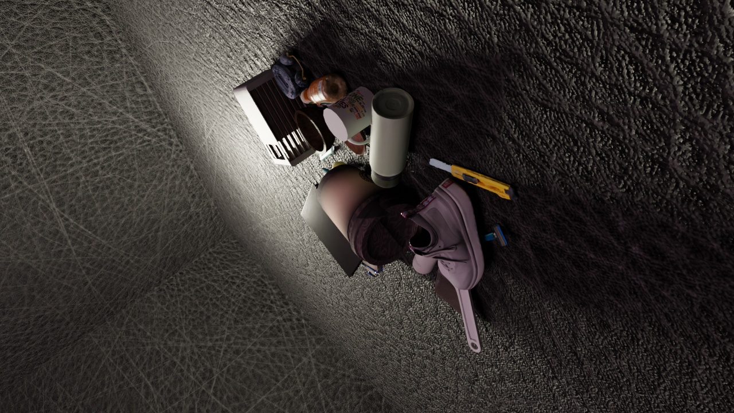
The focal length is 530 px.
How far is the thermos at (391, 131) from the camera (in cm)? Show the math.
Edge pixels: (393, 87), (388, 188)
Physical size across the line of sight ≈ 19.5 cm
Size in pixels = √((393 - 388)² + (188 - 87)²) = 101 px
Depth = focal length · physical size / size in pixels = 530 · 19.5 / 101 = 102.3 cm
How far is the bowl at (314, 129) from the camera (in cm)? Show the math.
Edge pixels: (305, 107), (324, 151)
Physical size across the line of sight ≈ 11.7 cm
Size in pixels = √((324 - 305)² + (151 - 107)²) = 48 px
Depth = focal length · physical size / size in pixels = 530 · 11.7 / 48 = 129.2 cm
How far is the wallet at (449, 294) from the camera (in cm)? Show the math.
Edge pixels: (437, 270), (460, 313)
Physical size across the line of sight ≈ 11.8 cm
Size in pixels = √((460 - 437)² + (313 - 270)²) = 49 px
Depth = focal length · physical size / size in pixels = 530 · 11.8 / 49 = 127.6 cm
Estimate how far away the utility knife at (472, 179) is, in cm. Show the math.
Edge pixels: (431, 158), (514, 195)
Physical size across the line of sight ≈ 16.2 cm
Size in pixels = √((514 - 431)² + (195 - 158)²) = 91 px
Depth = focal length · physical size / size in pixels = 530 · 16.2 / 91 = 94.4 cm
